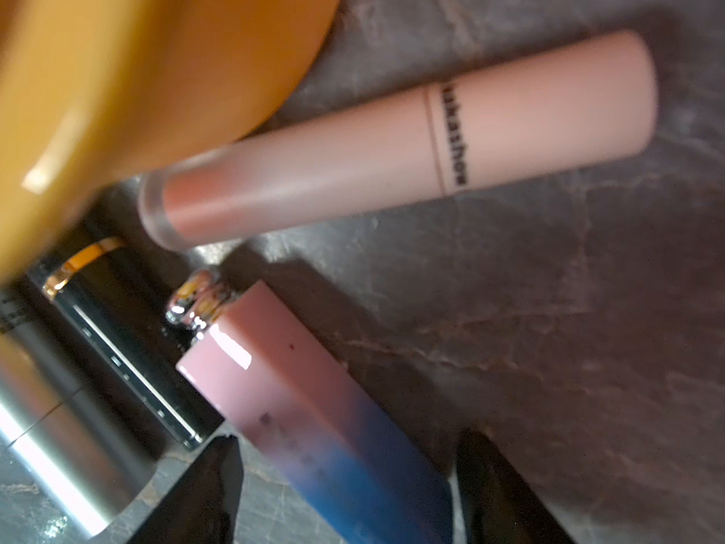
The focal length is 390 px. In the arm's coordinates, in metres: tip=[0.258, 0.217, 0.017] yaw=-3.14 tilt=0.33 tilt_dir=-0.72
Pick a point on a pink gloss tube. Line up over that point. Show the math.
Pink gloss tube: at (559, 110)
Where the gripper would land: (346, 460)
Offset right in the picture ≈ 0.035 m
Offset up in the picture ≈ 0.076 m
Picture right, in the arm's axes = (cos(yaw), sin(yaw)) = (cos(-3.14), sin(-3.14)) = (-1.000, -0.002)
Picture up, in the arm's axes = (-sin(yaw), cos(yaw)) = (0.002, -1.000)
Move = offset right × picture right + offset up × picture up = 0.035 × (-1.000, -0.002) + 0.076 × (0.002, -1.000) = (-0.035, -0.076) m
Goal = tip + move = (0.258, 0.217) + (-0.035, -0.076) = (0.223, 0.141) m
Length of the move = √((-0.035)² + (-0.076)²) = 0.084 m
Lined up to begin with (within 0.02 m)? 0.084 ≥ 0.02, so no
